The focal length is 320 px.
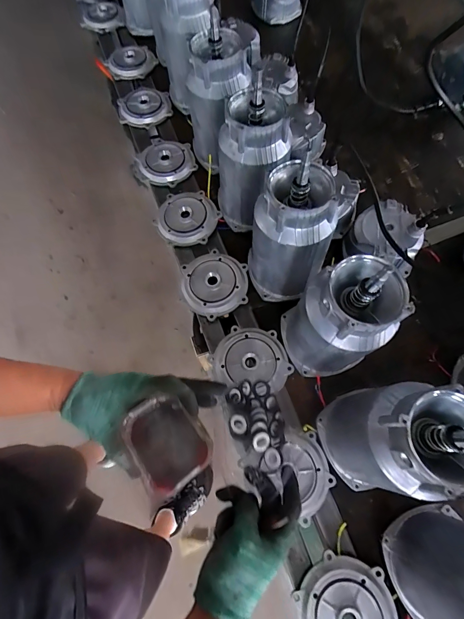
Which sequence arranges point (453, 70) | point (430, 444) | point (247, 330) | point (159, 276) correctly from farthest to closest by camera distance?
point (159, 276) > point (453, 70) > point (247, 330) > point (430, 444)

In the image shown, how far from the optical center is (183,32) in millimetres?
652

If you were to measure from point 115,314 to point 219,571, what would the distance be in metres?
1.37

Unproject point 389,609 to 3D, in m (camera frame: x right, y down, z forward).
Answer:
(0.206, 0.392, 0.413)

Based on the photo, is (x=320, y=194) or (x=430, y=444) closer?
(x=430, y=444)

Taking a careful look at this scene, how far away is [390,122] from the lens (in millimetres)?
752

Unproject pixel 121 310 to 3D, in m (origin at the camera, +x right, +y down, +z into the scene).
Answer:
(-0.548, 0.006, 1.560)

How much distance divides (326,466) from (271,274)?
12.05 inches

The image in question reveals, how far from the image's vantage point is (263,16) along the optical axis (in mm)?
892

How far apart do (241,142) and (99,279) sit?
1283 millimetres

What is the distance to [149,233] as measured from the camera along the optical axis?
5.169ft

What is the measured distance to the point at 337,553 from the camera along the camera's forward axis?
0.45 metres

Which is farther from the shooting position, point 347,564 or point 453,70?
point 453,70

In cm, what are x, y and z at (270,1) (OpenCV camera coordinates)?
(10.4, -83.9, 86.1)

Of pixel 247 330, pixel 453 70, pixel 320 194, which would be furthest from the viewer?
pixel 453 70

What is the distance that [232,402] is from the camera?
0.44 meters

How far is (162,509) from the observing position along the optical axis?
3.496ft

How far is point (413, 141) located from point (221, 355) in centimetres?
66.6

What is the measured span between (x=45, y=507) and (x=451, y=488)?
0.49 m

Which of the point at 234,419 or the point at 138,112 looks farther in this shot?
the point at 138,112

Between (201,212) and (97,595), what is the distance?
63.5cm

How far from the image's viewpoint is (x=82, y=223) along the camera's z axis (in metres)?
1.69

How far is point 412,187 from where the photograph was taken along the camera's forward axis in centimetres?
67.0
